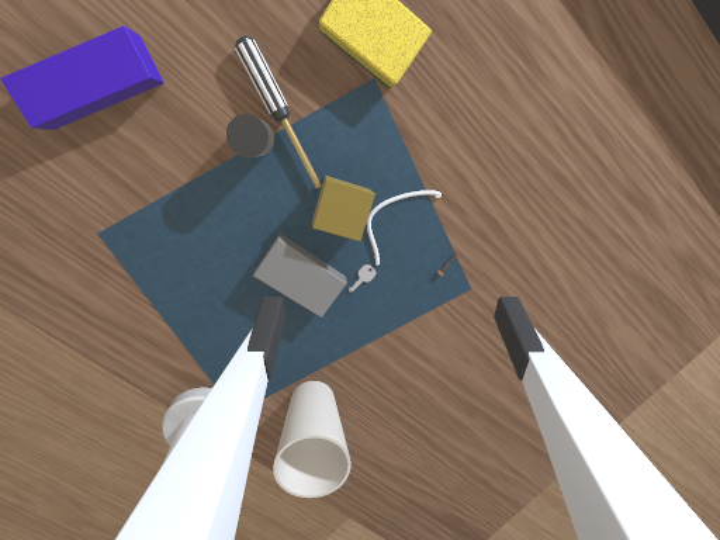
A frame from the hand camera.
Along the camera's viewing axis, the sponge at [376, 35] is 36.5 cm out.
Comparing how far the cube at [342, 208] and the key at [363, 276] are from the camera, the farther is the key.
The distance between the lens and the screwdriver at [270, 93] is 38.0 cm.
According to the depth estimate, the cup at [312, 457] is 45.0 cm from the camera.
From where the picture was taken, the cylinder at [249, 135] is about 35.5 cm away.
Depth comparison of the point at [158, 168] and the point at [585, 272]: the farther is the point at [585, 272].
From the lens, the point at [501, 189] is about 45.2 cm away.
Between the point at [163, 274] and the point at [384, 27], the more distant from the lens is the point at [163, 274].
